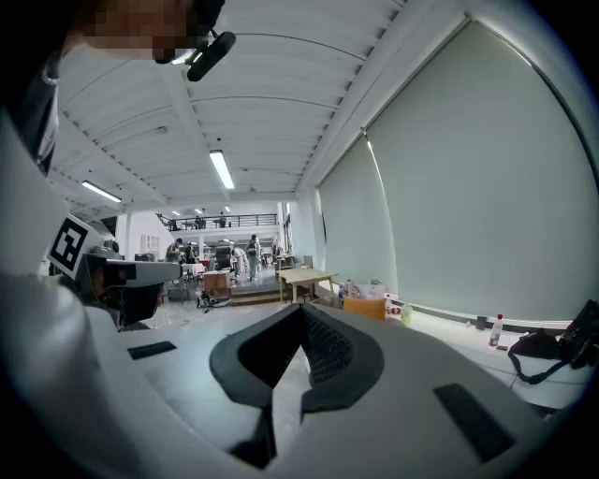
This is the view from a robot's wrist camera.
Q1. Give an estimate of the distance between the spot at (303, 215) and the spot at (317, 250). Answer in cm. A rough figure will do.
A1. 110 centimeters

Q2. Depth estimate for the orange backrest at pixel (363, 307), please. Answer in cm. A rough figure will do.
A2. 108 centimeters

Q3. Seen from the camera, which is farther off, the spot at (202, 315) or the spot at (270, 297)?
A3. the spot at (270, 297)

